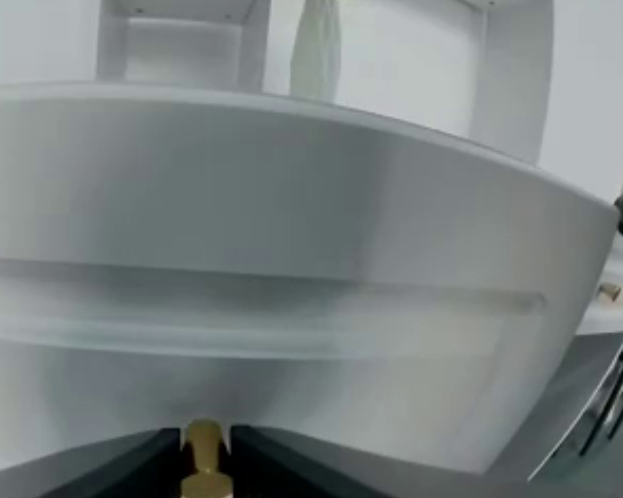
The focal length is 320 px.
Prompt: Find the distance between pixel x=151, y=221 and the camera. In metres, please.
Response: 0.094 m.

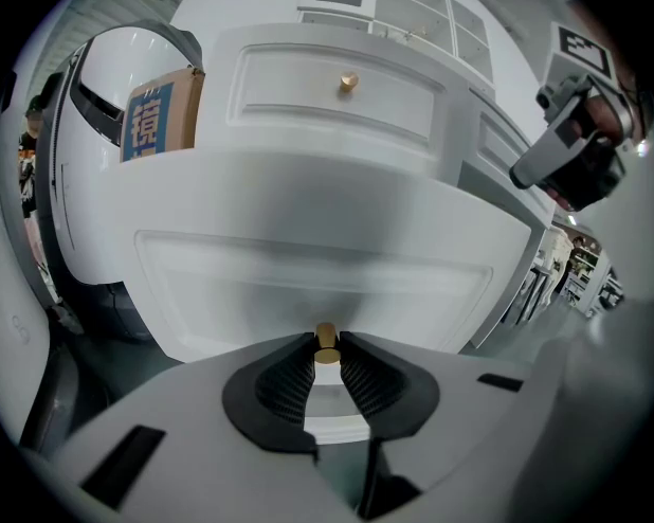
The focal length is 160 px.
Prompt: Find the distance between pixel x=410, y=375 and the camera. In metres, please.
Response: 0.055 m.

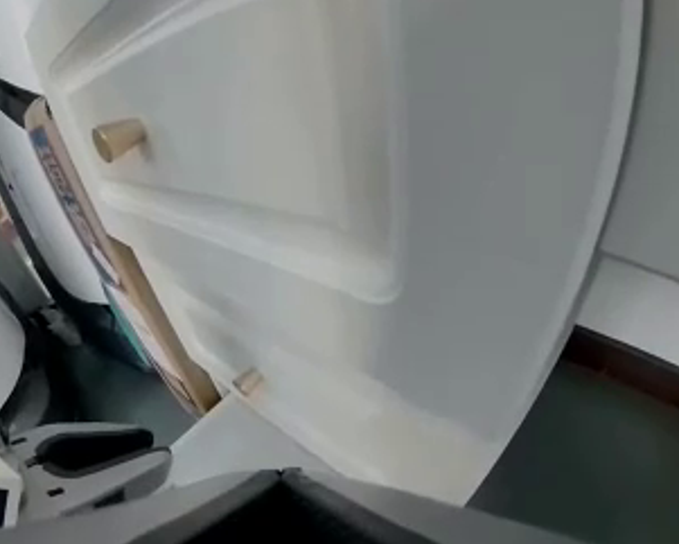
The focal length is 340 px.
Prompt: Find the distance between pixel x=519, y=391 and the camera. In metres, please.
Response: 0.099 m.

